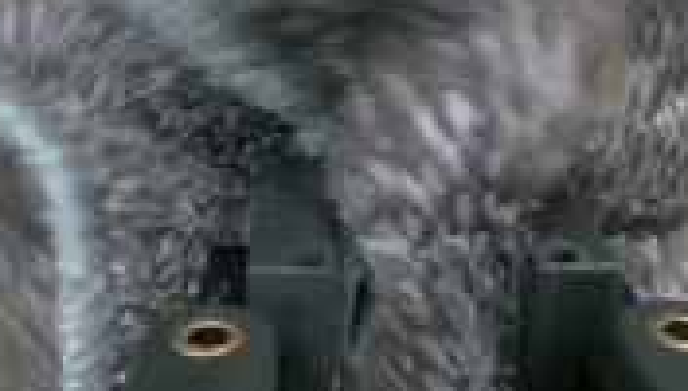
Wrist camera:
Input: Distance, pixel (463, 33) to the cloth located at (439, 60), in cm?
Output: 0.3
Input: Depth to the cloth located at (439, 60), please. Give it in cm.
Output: 8.0
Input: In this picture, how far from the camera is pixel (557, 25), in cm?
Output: 8.0
